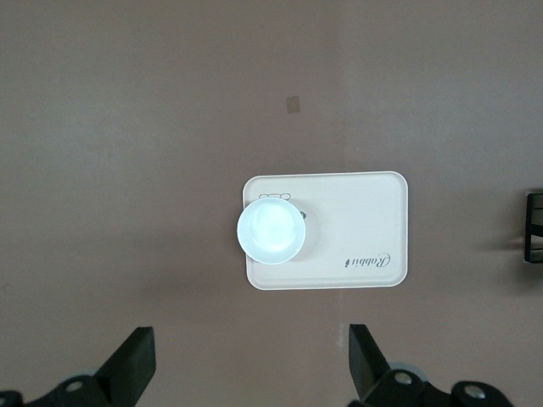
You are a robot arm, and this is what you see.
### How much jaw opening does the white bowl require? Answer in metres. Return JSON.
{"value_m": 0.119}

### Need depth of the white bowl from the camera. Answer in metres. Return JSON.
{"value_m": 0.611}

